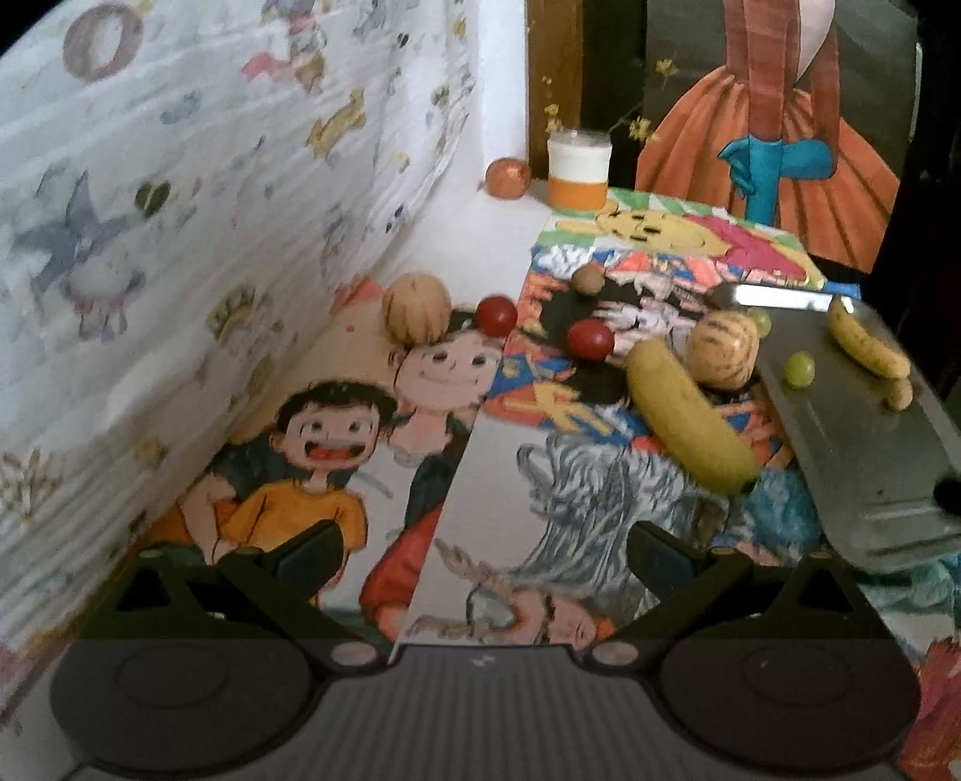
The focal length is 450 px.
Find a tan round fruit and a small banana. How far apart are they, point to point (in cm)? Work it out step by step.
Tan round fruit: pixel (416, 306), depth ≈ 30.0 cm
Small banana: pixel (864, 345), depth ≈ 28.2 cm
Gap in the image plane ≈ 38.2 cm
Depth gap = 30.0 - 28.2 = 1.8 cm
Straight-line distance = √(gap in the image plane² + depth gap²) = √(38.2² + 1.8²) = 38.2 cm
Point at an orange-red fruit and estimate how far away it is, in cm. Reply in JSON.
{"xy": [508, 178], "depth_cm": 55.3}
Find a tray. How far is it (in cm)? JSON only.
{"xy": [858, 445], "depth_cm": 23.6}
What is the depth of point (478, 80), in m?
0.51
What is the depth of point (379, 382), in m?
0.29
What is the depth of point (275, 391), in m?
0.28
